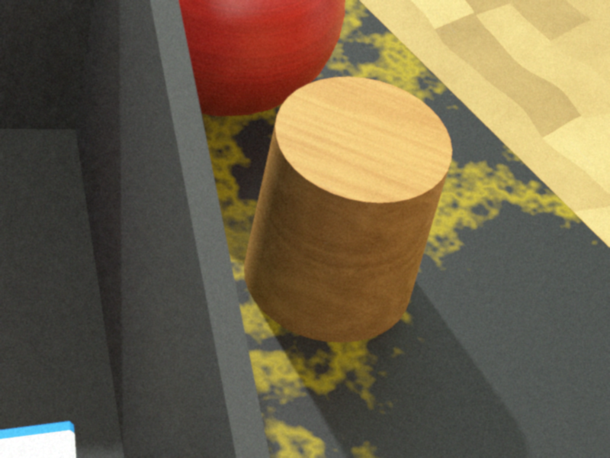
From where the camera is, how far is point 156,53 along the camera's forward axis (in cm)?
61.6

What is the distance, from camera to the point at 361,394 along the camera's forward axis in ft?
2.31

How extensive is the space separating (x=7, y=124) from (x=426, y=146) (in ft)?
0.46

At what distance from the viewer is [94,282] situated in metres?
0.71

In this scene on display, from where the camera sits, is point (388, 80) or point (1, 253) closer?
point (1, 253)

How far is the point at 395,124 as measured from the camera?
698 millimetres

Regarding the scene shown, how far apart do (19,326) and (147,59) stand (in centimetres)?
10.6

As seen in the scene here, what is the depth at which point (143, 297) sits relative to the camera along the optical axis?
63.7 centimetres

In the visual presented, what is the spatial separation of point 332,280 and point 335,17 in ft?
0.31

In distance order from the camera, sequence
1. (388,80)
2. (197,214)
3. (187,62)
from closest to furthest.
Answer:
(197,214) < (187,62) < (388,80)

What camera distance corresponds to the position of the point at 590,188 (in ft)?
5.81

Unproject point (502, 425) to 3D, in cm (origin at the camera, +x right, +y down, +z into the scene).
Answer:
(5.8, 5.8, 70.5)

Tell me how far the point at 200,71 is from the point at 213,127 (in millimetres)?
40

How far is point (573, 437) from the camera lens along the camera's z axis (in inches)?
27.81

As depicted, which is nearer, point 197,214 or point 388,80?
point 197,214

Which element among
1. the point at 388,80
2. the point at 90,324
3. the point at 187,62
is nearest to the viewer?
the point at 187,62

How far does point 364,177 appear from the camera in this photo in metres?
0.68

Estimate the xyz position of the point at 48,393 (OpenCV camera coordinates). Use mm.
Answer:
(-73, 46, 680)

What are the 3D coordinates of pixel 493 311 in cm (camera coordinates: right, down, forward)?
(5.8, 2.5, 73.7)

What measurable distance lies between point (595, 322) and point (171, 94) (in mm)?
196

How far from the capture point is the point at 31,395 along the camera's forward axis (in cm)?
67.9

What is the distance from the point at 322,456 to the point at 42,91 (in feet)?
0.49
